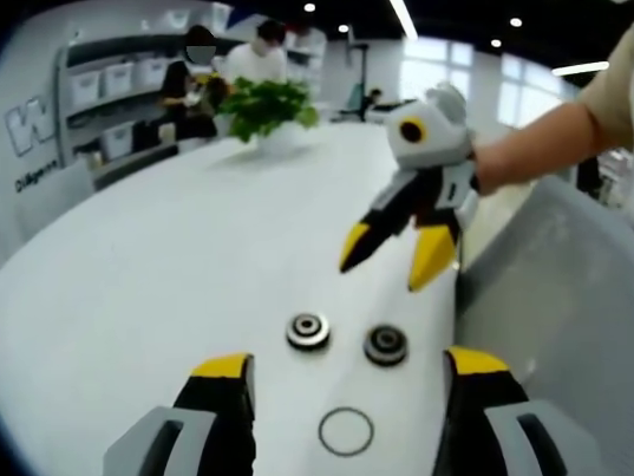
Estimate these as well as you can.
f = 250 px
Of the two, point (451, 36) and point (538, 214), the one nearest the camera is point (538, 214).
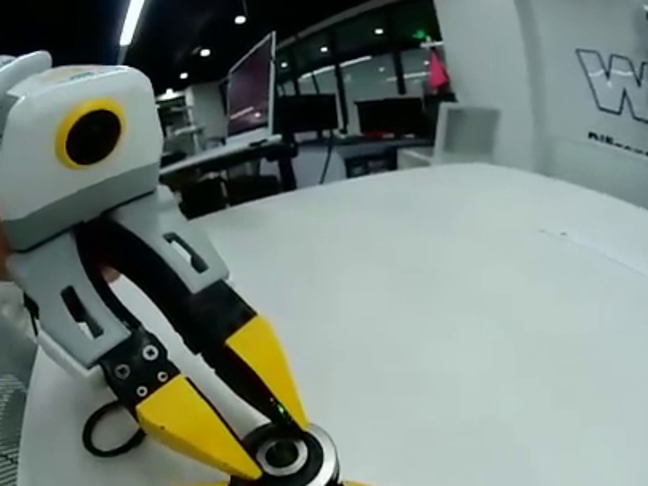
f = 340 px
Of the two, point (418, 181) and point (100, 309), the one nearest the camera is point (100, 309).
